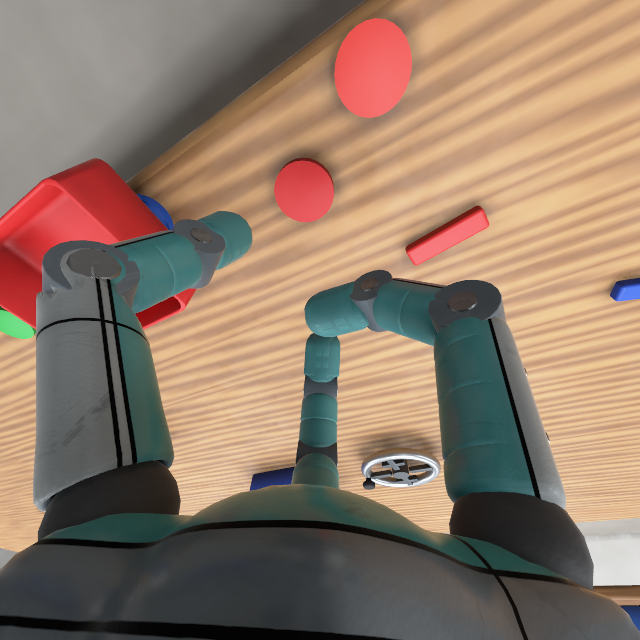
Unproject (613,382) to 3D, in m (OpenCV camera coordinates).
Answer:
(0.346, 0.074, 0.354)

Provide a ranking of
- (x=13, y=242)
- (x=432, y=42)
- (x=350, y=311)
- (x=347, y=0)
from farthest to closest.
1. (x=347, y=0)
2. (x=13, y=242)
3. (x=432, y=42)
4. (x=350, y=311)

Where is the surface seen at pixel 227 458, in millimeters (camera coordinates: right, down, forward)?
(-170, 254, 551)

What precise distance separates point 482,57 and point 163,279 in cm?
21.6

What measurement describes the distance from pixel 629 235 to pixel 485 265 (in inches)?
4.13

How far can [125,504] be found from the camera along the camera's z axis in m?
0.045

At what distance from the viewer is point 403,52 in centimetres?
16.7

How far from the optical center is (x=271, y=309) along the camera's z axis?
0.307m

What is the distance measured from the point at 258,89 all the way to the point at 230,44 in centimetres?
78.7

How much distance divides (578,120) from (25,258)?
0.436m

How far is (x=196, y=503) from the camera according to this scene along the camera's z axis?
0.731 meters

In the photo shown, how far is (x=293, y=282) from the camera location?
11.17 inches

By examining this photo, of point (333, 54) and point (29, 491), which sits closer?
point (333, 54)

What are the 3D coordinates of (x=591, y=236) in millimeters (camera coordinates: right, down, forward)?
(216, -66, 239)

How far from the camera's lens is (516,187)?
0.218 meters

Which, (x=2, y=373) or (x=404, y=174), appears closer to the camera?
(x=404, y=174)

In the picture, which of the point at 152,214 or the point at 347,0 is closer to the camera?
the point at 152,214

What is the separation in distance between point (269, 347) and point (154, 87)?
891 mm

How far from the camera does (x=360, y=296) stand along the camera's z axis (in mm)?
102

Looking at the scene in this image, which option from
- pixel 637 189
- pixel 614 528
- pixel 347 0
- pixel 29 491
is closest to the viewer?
pixel 637 189

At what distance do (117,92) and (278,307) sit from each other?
0.945 m

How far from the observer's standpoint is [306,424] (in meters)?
0.138

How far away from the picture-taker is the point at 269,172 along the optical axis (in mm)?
220
